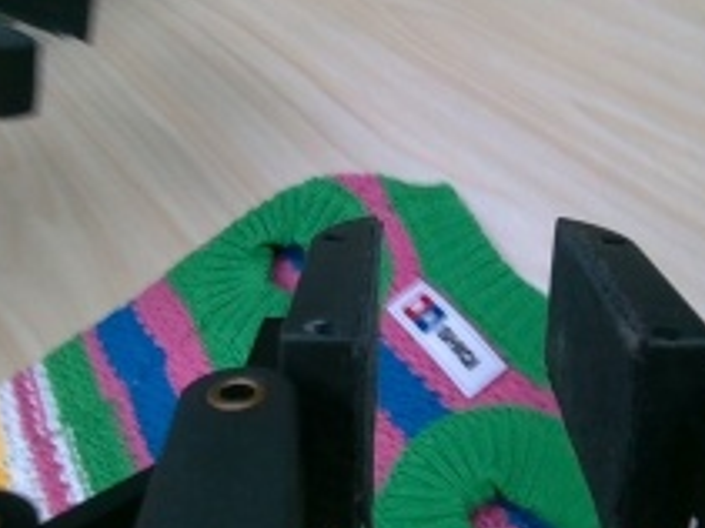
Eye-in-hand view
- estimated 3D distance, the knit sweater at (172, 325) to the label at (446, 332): 8.4 cm
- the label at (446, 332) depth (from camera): 20.5 cm
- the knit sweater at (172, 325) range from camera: 22.7 cm
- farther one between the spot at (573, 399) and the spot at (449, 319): The spot at (449, 319)
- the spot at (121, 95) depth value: 31.1 cm
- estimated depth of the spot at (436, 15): 29.8 cm
